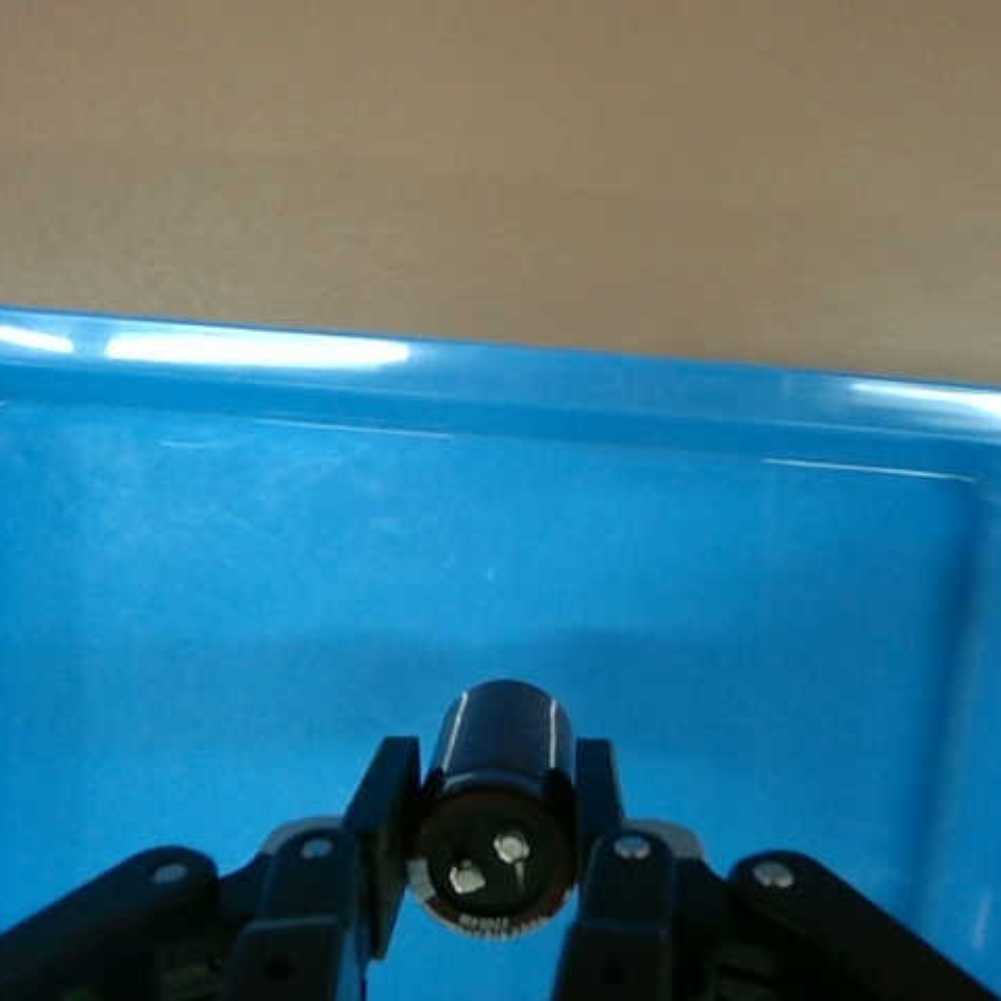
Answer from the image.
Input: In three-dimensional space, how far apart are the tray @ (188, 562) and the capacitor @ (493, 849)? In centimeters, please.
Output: 13.5cm
